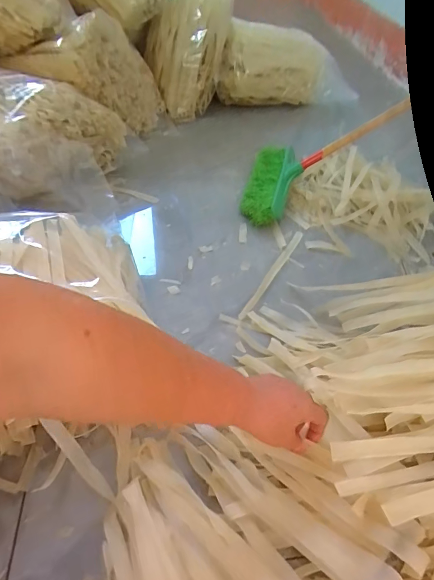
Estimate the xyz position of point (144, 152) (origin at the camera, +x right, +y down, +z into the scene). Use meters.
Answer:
(-0.186, -0.351, 0.951)

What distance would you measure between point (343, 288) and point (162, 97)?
0.827 meters

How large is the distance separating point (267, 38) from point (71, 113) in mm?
697

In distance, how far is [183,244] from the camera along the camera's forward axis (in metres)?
0.781

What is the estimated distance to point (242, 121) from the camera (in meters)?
1.209

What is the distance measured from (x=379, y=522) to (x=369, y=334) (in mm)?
257

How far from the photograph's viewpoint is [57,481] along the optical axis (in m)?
0.474

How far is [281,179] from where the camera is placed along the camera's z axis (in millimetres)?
869

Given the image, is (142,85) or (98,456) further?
(142,85)

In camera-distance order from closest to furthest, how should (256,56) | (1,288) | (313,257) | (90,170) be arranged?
(1,288), (313,257), (90,170), (256,56)

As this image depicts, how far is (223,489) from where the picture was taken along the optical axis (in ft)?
1.503

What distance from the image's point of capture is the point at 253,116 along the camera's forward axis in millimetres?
1224

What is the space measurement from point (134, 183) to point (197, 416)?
71.4cm

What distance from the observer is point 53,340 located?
219mm

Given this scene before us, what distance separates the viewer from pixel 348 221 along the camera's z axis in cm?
84.5

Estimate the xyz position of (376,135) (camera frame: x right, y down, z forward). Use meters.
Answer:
(0.484, -0.466, 1.127)

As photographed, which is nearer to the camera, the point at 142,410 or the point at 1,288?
the point at 1,288

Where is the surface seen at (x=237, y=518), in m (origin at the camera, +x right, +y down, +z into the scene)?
(0.023, 0.256, 0.419)

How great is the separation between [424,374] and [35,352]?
0.423m

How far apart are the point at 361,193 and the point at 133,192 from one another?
21.49 inches

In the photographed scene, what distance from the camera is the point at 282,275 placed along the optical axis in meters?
0.731

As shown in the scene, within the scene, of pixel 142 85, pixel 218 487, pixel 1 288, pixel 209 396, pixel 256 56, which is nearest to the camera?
pixel 1 288

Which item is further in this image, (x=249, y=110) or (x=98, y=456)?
(x=249, y=110)
